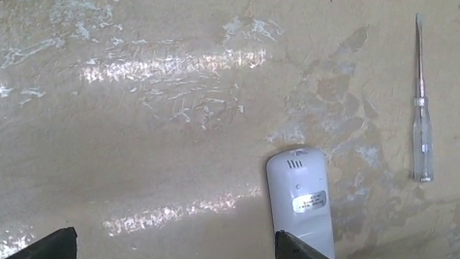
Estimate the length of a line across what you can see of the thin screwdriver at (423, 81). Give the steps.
True size ≈ 13.6 cm
Edge pixels: (423, 16), (423, 181)
Size in the image = 181 - 16 = 165 px
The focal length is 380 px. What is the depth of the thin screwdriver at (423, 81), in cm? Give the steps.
Depth = focal length * true size / size in the image = 380 * 13.6 / 165 = 31.3 cm
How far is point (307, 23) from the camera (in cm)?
27.2
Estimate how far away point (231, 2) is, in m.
0.252
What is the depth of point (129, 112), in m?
0.242
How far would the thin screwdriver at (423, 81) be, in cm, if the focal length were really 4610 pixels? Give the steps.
Depth = focal length * true size / size in the image = 4610 * 13.6 / 165 = 380.0 cm
